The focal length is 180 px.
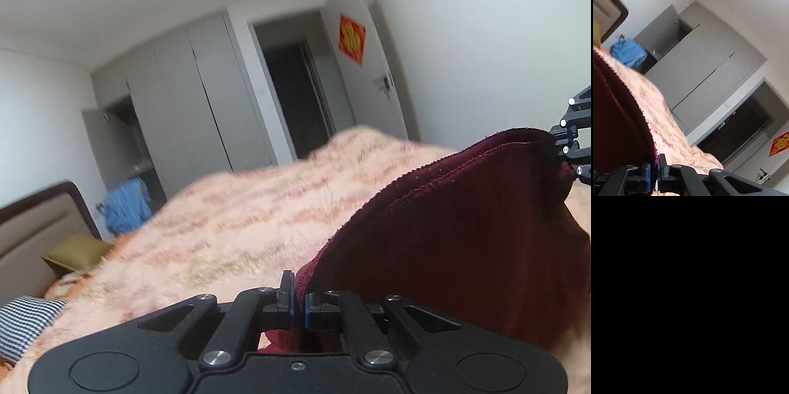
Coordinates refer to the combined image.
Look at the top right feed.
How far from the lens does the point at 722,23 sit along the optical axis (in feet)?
10.611

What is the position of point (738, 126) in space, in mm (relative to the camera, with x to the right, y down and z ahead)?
(1205, 677, 4456)

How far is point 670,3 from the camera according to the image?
2.963 m

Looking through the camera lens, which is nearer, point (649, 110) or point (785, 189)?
point (649, 110)

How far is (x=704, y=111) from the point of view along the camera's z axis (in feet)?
9.926

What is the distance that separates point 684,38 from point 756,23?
1.356 metres

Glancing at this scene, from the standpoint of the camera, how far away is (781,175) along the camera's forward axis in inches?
90.60

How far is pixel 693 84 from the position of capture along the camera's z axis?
3.104m

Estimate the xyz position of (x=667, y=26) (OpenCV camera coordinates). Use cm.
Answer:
(-40.7, -142.0, 339.5)

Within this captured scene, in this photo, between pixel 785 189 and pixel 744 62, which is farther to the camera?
pixel 744 62

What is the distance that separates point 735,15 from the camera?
124.72 inches

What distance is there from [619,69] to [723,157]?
11.906 feet

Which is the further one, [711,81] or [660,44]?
[660,44]

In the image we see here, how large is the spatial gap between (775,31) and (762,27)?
0.904 ft

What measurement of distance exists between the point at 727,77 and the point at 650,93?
1.724 meters

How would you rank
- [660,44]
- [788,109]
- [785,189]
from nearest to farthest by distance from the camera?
[785,189], [788,109], [660,44]

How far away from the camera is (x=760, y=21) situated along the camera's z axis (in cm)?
272.4

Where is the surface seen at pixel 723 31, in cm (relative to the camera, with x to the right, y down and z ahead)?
(63.7, -121.5, 320.3)

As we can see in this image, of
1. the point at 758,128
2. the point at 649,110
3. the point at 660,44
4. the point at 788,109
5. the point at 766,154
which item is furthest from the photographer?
the point at 758,128

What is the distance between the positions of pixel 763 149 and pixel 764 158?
303 mm

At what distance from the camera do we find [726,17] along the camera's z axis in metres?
3.225

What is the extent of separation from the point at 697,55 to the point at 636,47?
106.5 centimetres

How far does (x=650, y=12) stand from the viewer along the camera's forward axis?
2.792 meters
